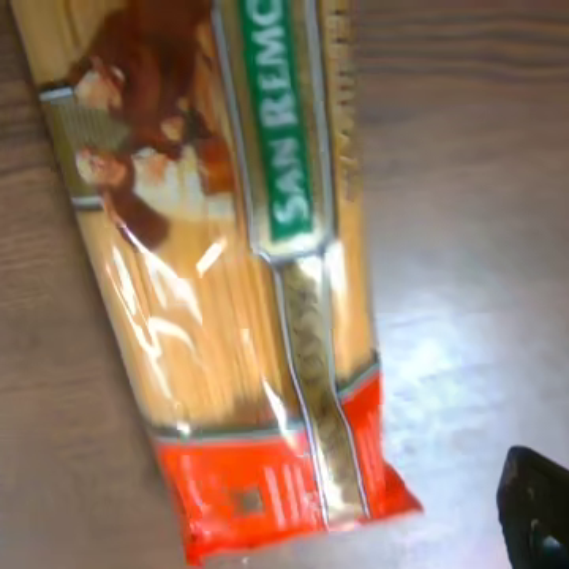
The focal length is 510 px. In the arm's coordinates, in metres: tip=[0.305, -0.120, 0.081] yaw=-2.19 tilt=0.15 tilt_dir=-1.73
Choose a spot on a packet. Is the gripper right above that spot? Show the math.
Packet: pixel (195, 87)
Spot straight below the gripper: (222, 333)
Error right in the image ≈ -0.006 m
Error up in the image ≈ 0.067 m
Image right, in the arm's axes = (cos(yaw), sin(yaw)) = (cos(-2.19), sin(-2.19)) = (-0.580, -0.814)
Image up, in the arm's axes = (-sin(yaw), cos(yaw)) = (0.814, -0.580)
Move = error right × image right + error up × image up = -0.006 × (-0.580, -0.814) + 0.067 × (0.814, -0.580) = (0.058, -0.034) m
Goal = tip + move = (0.305, -0.120) + (0.058, -0.034) = (0.363, -0.154) m
Length of the move = √(0.058² + (-0.034)²) = 0.067 m
Lined up (within 0.02 m)? 0.067 ≥ 0.02, so no
